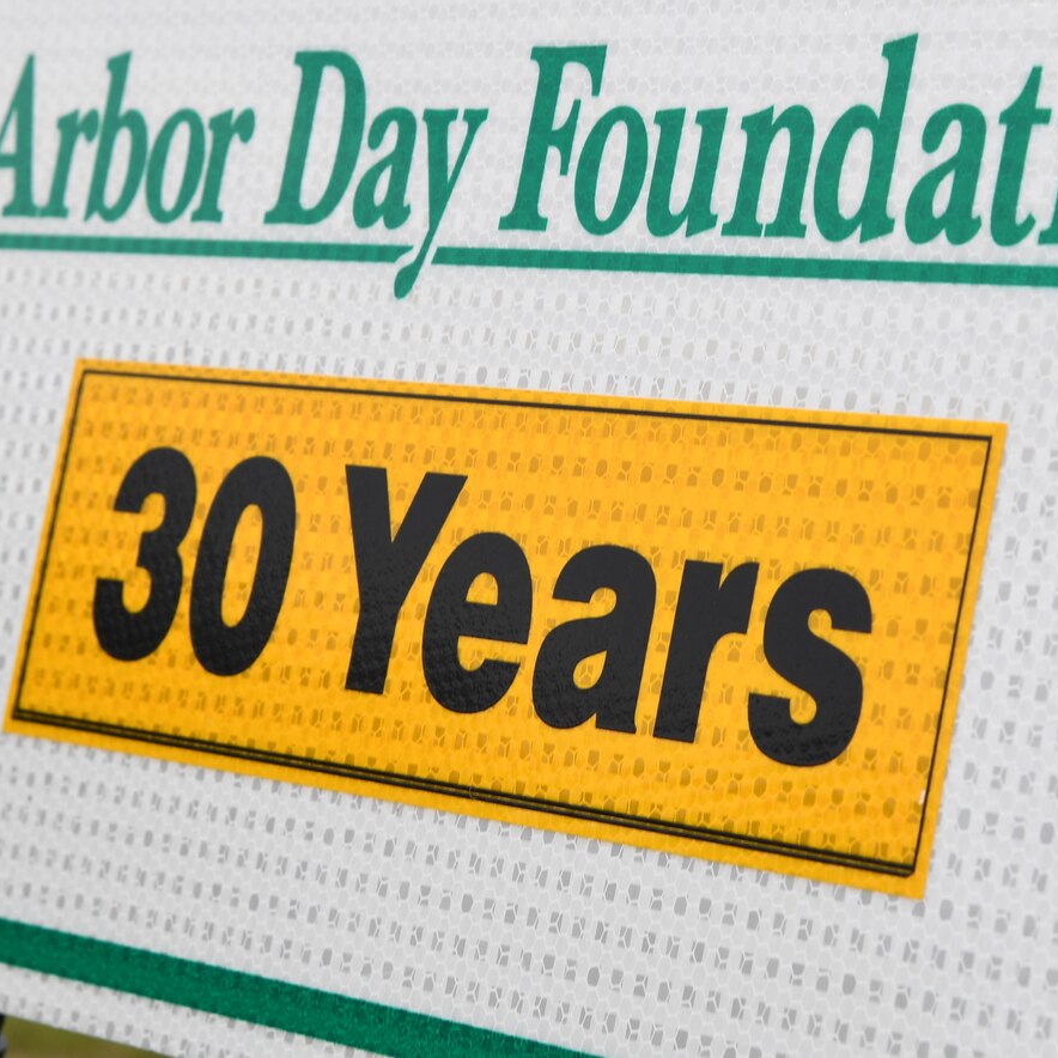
Operator: Looking at this picture, how long is the yellow rectangle panel at [523, 606], in m?
Robot: 0.33
